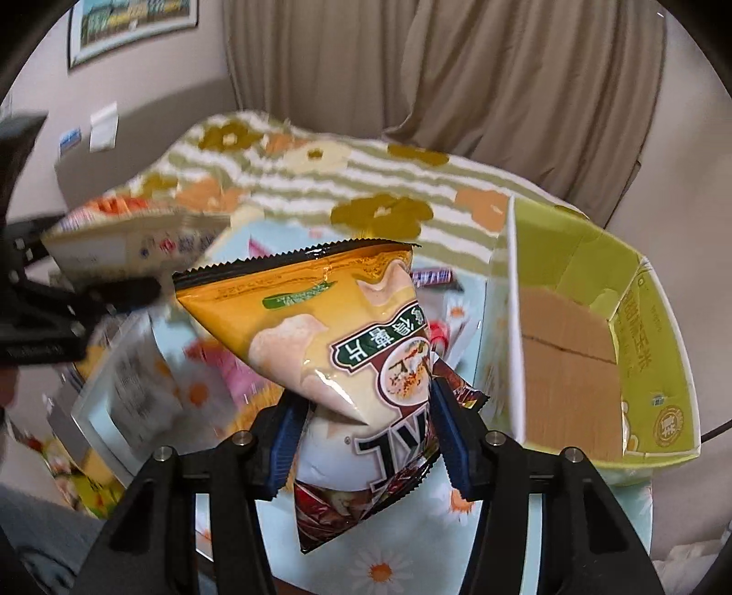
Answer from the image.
Any yellow chip bag in view? Reply YES or NO.
YES.
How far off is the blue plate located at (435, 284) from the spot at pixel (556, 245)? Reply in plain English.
I don't see the blue plate anywhere in the frame.
Nearer to camera: the spot at pixel (290, 186), or the spot at pixel (226, 428)? Reply in plain English.
Out of the spot at pixel (290, 186) and the spot at pixel (226, 428), closest to the camera is the spot at pixel (226, 428).
How far is the green carton located at (594, 348) from the spot at pixel (508, 142)? Reply in plain English.
The green carton located at (594, 348) and the spot at pixel (508, 142) sit about 118.0 centimetres from each other.
